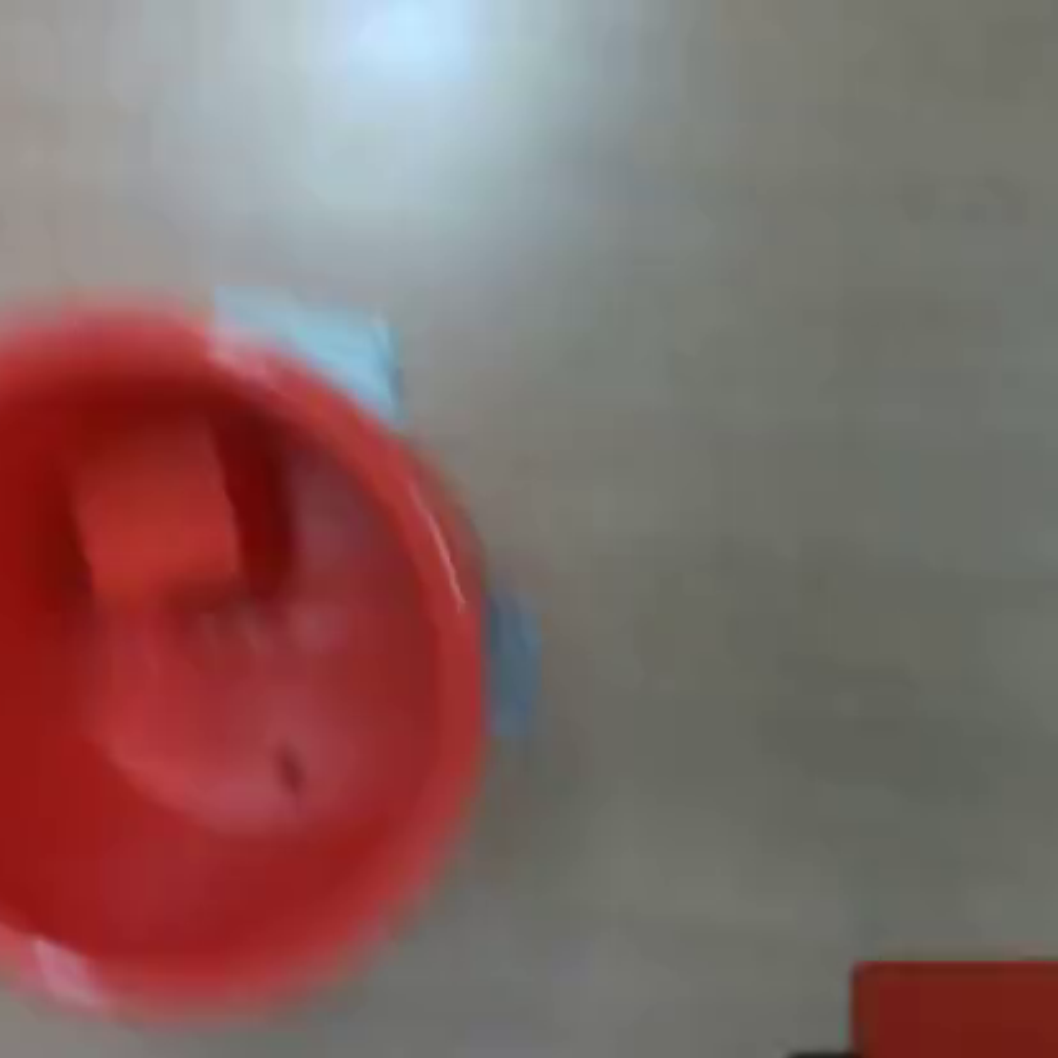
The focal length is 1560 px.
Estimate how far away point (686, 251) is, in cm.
28.4
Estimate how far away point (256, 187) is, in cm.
28.3
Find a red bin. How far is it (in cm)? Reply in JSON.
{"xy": [162, 652], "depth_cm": 28.8}
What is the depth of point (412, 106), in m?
0.281
